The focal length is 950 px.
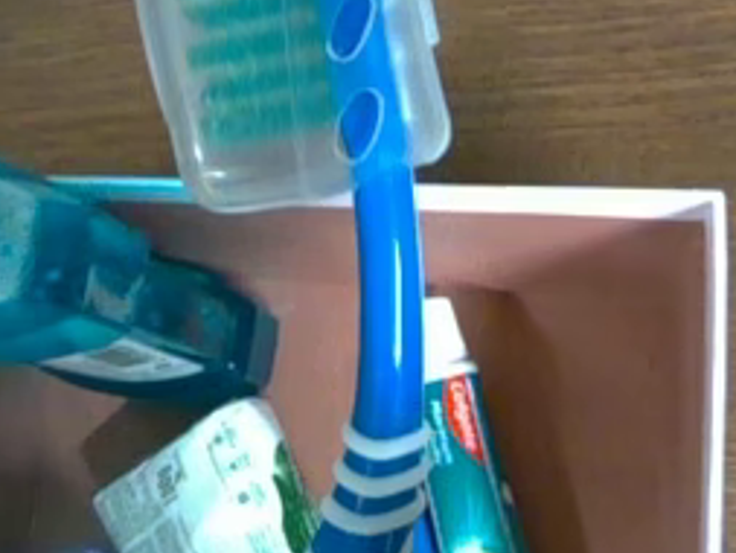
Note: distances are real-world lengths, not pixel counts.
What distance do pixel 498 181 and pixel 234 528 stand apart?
0.130m

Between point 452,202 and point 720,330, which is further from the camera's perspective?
point 452,202

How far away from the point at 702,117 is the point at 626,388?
8.5cm

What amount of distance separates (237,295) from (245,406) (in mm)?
33

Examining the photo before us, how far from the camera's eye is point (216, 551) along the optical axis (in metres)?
0.245

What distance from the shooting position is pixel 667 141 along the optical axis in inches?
11.30

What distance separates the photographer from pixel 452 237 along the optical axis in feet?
0.738

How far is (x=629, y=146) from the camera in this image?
0.947 ft

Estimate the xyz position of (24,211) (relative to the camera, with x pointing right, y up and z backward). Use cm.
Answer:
(-6.2, 1.2, -16.7)

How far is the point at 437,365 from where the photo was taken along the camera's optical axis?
0.828ft

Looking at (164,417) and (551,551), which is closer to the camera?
(551,551)

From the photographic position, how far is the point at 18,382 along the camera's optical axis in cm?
28.6

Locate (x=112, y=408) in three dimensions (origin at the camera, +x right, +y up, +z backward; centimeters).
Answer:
(-8.2, -4.2, -29.4)

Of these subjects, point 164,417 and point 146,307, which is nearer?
point 146,307

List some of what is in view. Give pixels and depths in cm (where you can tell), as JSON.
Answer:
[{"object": "container", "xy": [714, 510], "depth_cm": 17.2}, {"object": "blue toothbrush", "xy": [368, 222]}]

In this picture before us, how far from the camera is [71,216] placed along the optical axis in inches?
6.90

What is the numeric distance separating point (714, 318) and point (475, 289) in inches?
4.17

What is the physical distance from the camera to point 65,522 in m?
0.289
